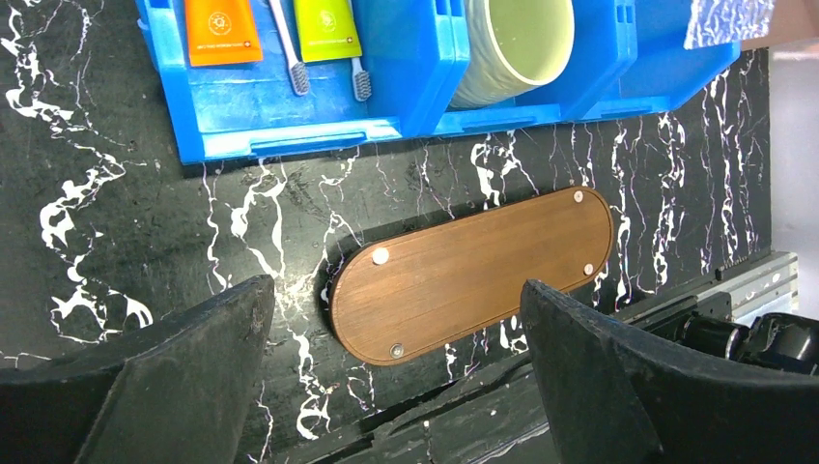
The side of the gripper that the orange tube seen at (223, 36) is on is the left.
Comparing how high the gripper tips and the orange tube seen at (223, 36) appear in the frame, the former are lower.
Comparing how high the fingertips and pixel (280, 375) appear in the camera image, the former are higher.
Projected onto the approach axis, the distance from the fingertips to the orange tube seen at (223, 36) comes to 191 millimetres.
